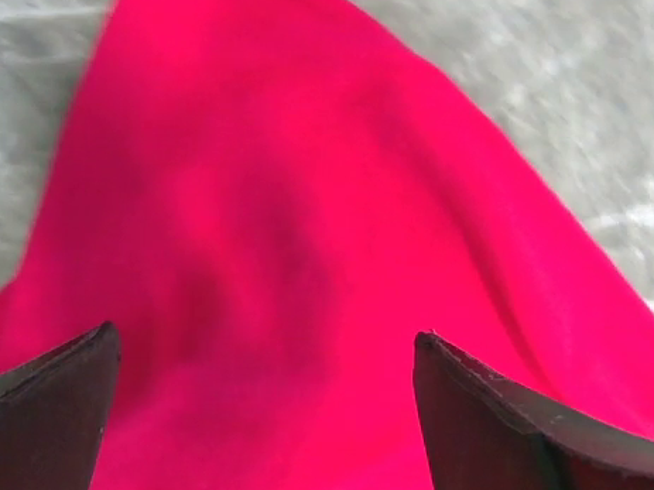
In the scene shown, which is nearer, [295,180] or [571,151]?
[295,180]

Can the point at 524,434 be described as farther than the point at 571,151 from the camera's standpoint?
No

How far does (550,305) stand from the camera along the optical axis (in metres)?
0.256

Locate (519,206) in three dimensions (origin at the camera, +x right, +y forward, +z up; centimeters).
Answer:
(7.7, 23.1, 1.5)

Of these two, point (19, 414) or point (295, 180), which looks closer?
point (19, 414)

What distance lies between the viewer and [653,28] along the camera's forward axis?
0.738 feet

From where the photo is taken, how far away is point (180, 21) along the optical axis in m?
0.160

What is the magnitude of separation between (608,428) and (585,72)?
17.3 cm

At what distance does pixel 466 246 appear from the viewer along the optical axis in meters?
0.228

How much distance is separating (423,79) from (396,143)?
0.023 m

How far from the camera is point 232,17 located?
165 millimetres

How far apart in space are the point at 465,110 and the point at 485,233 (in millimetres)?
52

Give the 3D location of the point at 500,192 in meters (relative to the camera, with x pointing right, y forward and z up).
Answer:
(0.068, 0.225, 0.020)

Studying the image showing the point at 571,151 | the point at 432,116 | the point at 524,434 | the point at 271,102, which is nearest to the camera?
the point at 524,434

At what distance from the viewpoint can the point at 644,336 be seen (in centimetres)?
29.1

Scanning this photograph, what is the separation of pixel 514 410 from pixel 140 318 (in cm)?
13.4

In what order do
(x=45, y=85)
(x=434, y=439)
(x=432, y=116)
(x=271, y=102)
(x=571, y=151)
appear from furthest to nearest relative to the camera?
(x=571, y=151)
(x=432, y=116)
(x=271, y=102)
(x=45, y=85)
(x=434, y=439)

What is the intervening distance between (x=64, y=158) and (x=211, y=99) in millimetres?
48

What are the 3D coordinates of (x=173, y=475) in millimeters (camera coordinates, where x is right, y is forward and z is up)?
(-62, 213, -93)

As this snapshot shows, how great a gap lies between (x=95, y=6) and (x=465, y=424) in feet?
0.470

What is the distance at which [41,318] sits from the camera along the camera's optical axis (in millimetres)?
172

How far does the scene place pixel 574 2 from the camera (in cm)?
20.7

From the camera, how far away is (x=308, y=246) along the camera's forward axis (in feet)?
0.659
